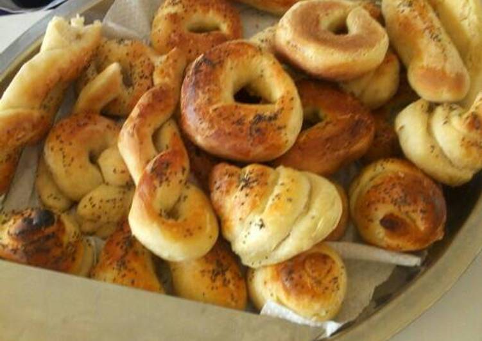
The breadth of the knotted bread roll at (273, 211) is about 61 millimeters.
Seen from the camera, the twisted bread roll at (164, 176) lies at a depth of 592 millimeters.
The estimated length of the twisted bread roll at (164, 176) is 127 millimeters.
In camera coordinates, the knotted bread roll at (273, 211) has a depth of 576 millimeters.
